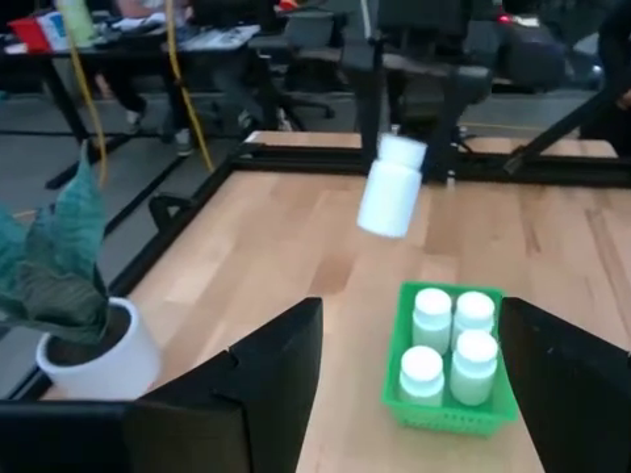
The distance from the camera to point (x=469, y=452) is 36.6 cm.
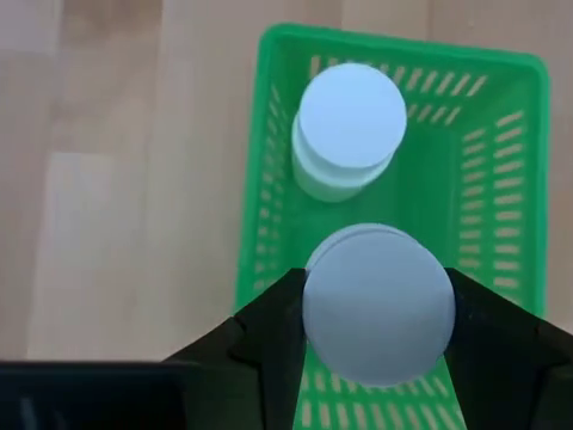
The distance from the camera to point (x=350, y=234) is 9.2 cm.
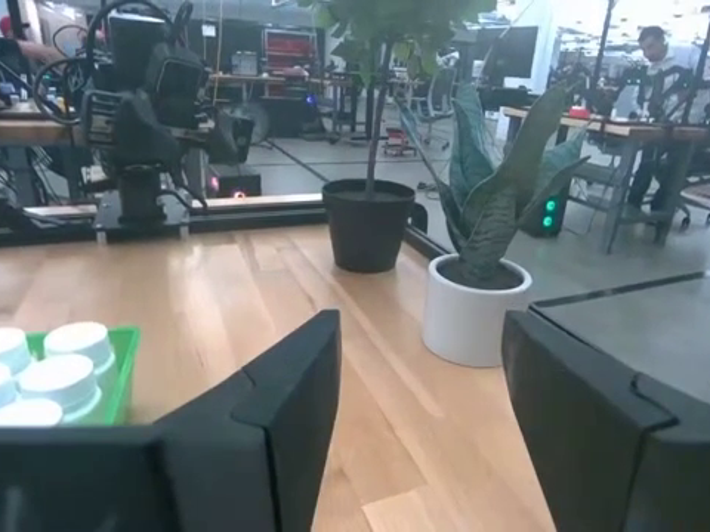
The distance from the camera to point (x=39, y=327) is 46.2 cm.
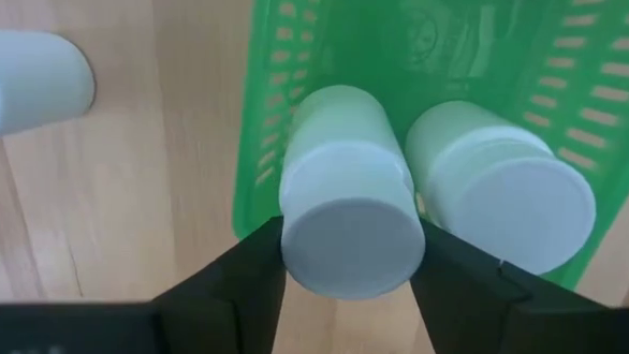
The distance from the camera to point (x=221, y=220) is 18.8 cm.
